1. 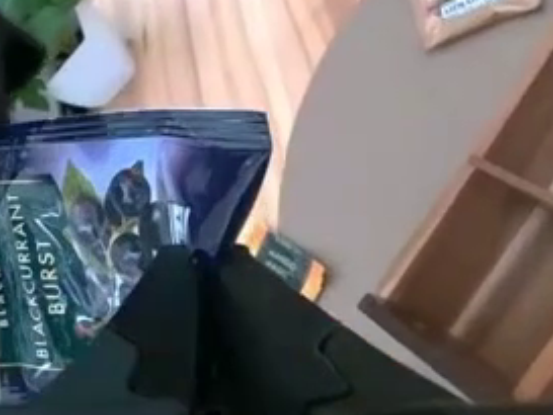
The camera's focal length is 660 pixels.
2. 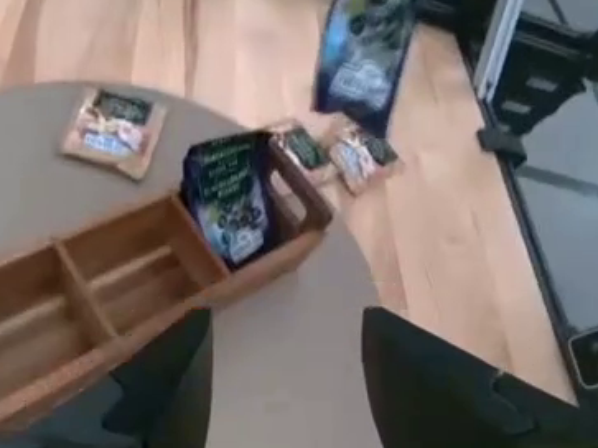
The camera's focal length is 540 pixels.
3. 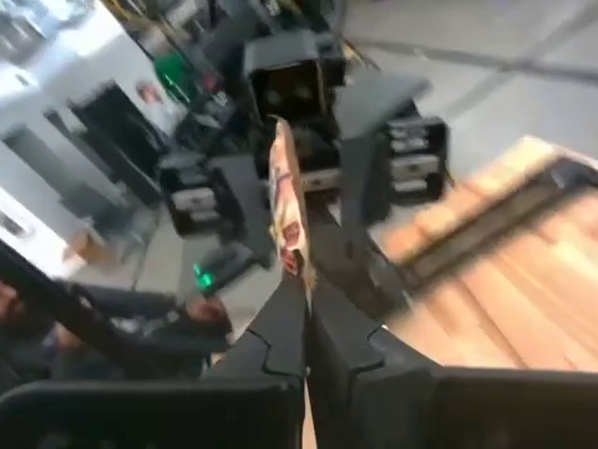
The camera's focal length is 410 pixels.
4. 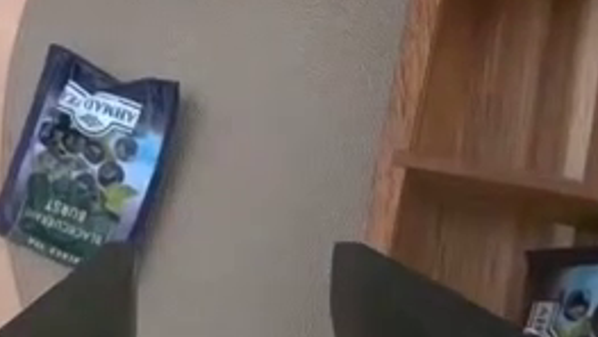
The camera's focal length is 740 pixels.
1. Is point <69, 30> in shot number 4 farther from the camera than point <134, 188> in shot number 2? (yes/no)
no
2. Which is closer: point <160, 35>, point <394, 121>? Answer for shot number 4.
point <394, 121>
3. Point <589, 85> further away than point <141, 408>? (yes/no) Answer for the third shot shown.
yes
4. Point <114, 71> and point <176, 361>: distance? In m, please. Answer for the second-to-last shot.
4.565
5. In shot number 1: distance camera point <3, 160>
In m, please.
0.122
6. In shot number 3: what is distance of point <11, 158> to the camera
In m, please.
4.156
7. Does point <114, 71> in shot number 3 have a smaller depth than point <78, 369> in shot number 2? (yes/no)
no
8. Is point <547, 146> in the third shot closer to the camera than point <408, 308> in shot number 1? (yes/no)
no
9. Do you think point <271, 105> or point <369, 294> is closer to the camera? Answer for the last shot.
point <369, 294>
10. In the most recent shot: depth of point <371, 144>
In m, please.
0.256
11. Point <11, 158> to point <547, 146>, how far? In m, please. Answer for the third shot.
5.000
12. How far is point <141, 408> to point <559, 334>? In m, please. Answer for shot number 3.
0.576
